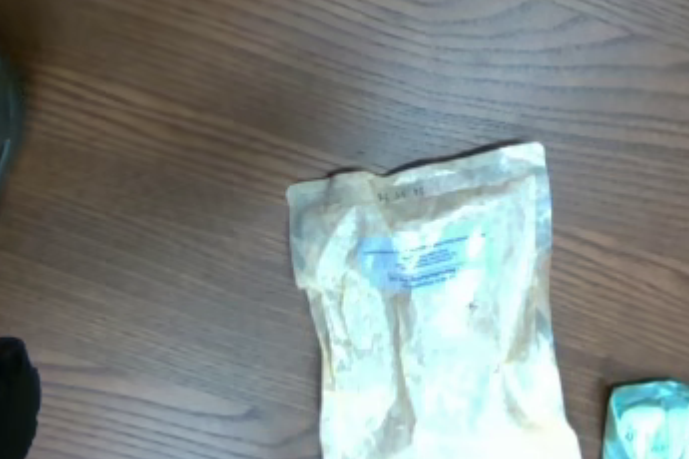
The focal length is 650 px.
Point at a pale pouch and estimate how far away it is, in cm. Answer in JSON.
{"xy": [422, 242], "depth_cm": 35.8}
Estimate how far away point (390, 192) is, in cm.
38.1
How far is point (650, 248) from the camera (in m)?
0.399
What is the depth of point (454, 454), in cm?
38.3
